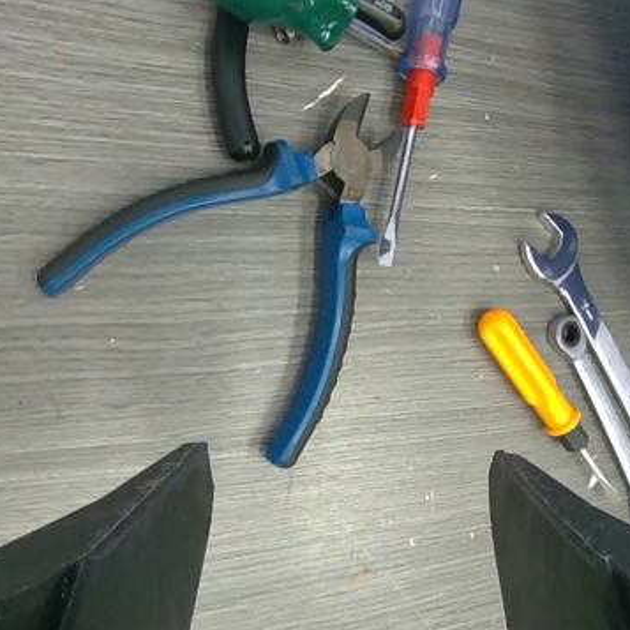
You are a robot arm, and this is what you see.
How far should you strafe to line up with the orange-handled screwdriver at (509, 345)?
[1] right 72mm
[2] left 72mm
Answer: 1
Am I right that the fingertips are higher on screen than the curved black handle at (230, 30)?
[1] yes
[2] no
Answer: 2
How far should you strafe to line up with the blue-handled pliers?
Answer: Left 4mm.
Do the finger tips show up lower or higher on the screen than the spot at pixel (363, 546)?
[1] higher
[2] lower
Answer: 1
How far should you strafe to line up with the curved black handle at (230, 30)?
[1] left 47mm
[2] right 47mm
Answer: 1
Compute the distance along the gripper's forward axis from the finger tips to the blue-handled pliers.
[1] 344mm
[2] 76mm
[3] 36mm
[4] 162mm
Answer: 4
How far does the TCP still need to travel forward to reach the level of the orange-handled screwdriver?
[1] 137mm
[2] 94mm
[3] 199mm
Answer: 1
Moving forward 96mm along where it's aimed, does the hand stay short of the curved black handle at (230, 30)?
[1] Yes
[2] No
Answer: 1
